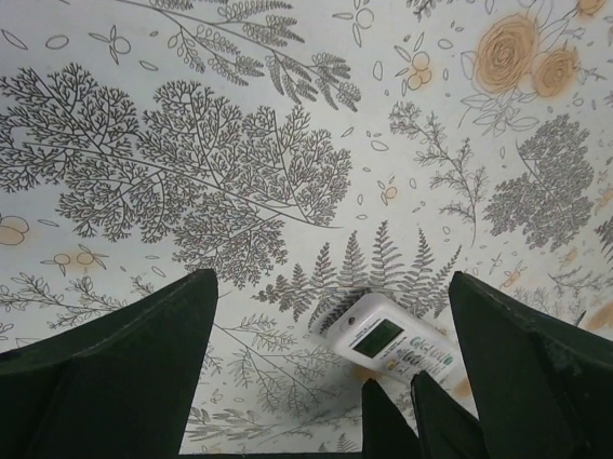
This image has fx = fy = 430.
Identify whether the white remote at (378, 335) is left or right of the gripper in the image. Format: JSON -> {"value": "right"}
